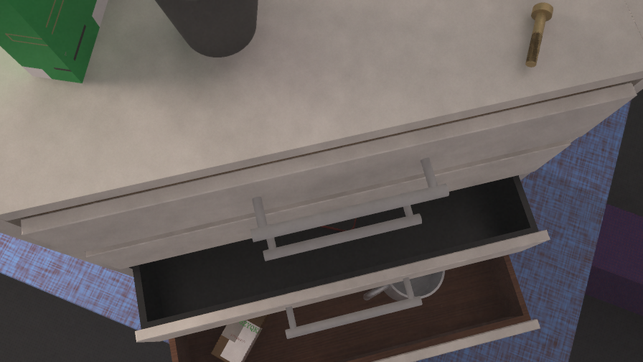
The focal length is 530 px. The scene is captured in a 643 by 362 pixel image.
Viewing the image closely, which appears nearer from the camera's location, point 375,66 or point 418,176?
point 375,66

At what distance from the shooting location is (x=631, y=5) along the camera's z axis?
1.380ft

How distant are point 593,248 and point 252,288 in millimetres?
640

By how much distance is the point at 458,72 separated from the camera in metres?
0.402

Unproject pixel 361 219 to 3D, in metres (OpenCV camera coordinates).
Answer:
(0.054, 0.052, 0.708)

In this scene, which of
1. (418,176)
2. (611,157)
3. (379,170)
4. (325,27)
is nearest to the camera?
(325,27)

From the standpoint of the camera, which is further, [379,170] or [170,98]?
[379,170]

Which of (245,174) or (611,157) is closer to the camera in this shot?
(245,174)

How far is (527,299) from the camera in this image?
922 mm

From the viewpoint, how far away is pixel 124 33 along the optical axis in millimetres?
406

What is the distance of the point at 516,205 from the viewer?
25.96 inches

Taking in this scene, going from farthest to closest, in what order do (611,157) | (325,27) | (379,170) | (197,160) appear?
(611,157), (379,170), (325,27), (197,160)

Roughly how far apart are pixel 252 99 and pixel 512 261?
705 mm

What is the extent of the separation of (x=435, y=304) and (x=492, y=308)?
8.5 centimetres

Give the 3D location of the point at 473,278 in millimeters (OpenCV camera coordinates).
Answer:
(232, 148, 800)

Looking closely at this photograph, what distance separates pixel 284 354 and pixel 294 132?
476 millimetres

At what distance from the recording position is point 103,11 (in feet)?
1.341

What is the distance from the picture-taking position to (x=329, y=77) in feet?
1.307

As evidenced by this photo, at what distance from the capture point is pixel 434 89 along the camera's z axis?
1.303 ft

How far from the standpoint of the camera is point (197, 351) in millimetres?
763

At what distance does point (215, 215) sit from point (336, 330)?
0.386m

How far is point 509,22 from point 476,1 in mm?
30

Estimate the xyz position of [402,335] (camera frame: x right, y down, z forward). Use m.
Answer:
(0.119, 0.227, 0.774)
